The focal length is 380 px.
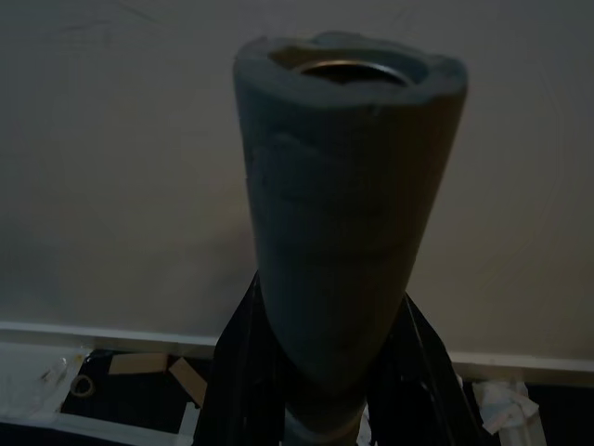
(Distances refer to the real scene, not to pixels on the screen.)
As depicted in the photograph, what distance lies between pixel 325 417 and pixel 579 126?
1.116 ft

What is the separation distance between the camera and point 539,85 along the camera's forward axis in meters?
0.283

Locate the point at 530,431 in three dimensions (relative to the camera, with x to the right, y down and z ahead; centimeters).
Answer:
(41.7, 37.8, 68.5)

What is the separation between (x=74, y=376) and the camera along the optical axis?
831mm

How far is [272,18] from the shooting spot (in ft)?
0.875

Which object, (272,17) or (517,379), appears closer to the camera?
(272,17)

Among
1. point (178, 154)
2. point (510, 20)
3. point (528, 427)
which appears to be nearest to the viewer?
point (510, 20)

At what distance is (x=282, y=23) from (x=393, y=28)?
0.078 metres

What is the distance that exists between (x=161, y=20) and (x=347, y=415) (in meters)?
0.300

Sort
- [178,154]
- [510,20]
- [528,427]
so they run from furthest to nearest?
[528,427]
[178,154]
[510,20]

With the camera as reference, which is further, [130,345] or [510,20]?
[130,345]

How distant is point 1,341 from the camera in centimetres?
88.1

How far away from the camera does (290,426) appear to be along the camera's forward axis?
0.267 feet

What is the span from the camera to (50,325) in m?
0.821

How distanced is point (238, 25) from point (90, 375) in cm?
84.1

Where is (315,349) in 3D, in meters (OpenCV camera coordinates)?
(0.002, 0.021, 0.063)

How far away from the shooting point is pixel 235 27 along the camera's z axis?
0.276 m

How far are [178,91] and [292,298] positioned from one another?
0.312 m

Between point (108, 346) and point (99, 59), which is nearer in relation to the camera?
point (99, 59)

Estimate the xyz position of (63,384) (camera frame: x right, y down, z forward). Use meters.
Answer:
(-0.520, 0.352, 0.825)

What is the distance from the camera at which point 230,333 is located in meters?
0.070

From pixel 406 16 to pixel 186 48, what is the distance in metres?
0.166

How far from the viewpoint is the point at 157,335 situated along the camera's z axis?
2.598ft
